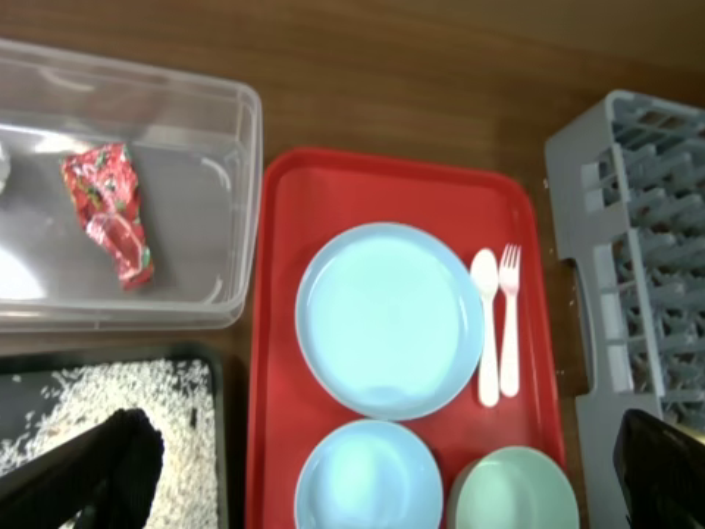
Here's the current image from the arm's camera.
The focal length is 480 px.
> how far the red tray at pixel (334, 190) from gripper fingers
I need it in cm.
Roughly 40.9cm.
> What left-right and up-down translation of the end effector aligns it with the pale green bowl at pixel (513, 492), leaving depth alone (cm)?
Right: 11.8cm / down: 31.8cm.
> How much further along its pointing direction must the tool tip go to reach the level of the light blue plate at pixel (389, 306) (cm)?
Roughly 32.9cm.
> Operator check: the red wrapper left or right of TCP?
Left.
> What's the z-distance of the red wrapper from the camera (cm)?
Roughly 40.8cm.
> How far forward must the end effector still travel before its fingertips draw even with the pale green bowl (cm)?
Roughly 23.8cm.
> How far left or right of the fingertips is the light blue plate at pixel (389, 306) (cm)?
Right: 0.1cm.
